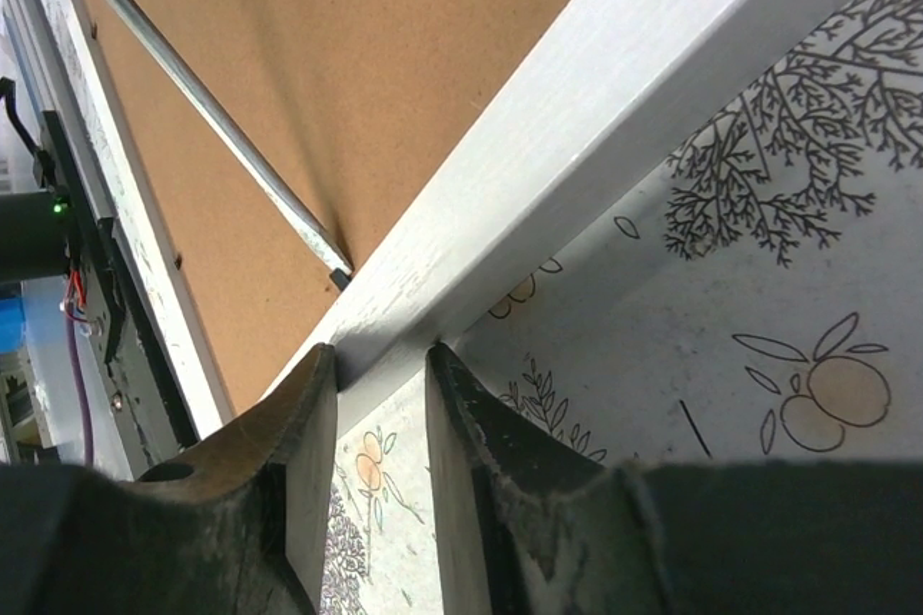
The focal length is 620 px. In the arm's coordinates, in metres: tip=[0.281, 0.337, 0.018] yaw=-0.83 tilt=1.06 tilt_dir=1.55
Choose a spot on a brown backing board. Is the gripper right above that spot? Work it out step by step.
Brown backing board: at (352, 35)
Where the gripper would land: (383, 354)
Gap right in the image ≈ -0.027 m
Gap up in the image ≈ 0.077 m
Image right, in the arm's axes = (cos(yaw), sin(yaw)) = (cos(-0.83), sin(-0.83)) = (0.675, -0.738)
Image up, in the arm's axes = (-sin(yaw), cos(yaw)) = (0.738, 0.675)
Move = gap right × image right + gap up × image up = -0.027 × (0.675, -0.738) + 0.077 × (0.738, 0.675) = (0.039, 0.072) m
Goal = tip + move = (0.281, 0.337) + (0.039, 0.072) = (0.320, 0.409) m
Distance to move = √(0.039² + 0.072²) = 0.082 m
Lined up (within 0.02 m)? 0.082 ≥ 0.02, so no
